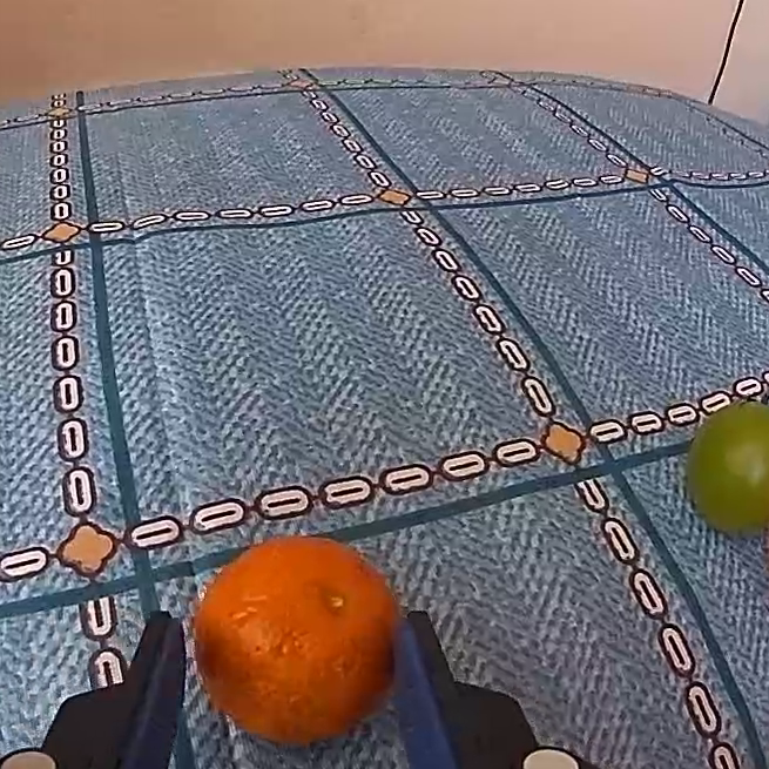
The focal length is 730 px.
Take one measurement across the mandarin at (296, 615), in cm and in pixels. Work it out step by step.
Real size ≈ 3.8 cm
Opposite edges: (285, 744), (304, 536)
Size in pixels = √((304 - 285)² + (744 - 536)²) = 209 px
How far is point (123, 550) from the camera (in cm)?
16.1
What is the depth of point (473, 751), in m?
0.084
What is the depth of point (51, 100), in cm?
33.4
